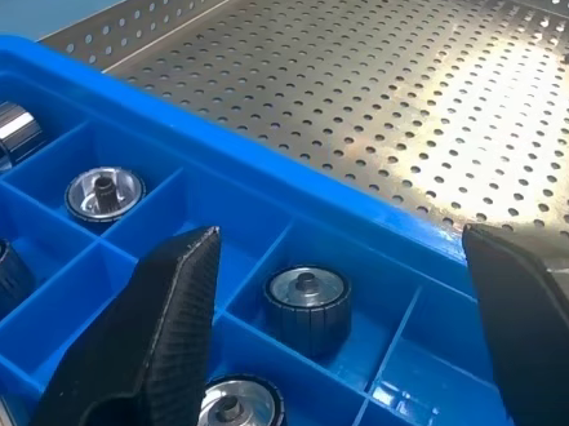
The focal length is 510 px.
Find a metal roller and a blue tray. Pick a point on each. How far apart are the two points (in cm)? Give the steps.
Metal roller: pixel (307, 297), depth ≈ 19.4 cm
Blue tray: pixel (399, 420), depth ≈ 15.7 cm
Offset across the image ≈ 4.1 cm
Depth offset = 19.4 − 15.7 = 3.7 cm
Total distance = √(offset across the image² + depth offset²) = √(4.1² + 3.7²) = 5.5 cm
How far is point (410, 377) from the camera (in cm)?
19.7
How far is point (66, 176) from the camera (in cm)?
23.7
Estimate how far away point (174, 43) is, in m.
0.376
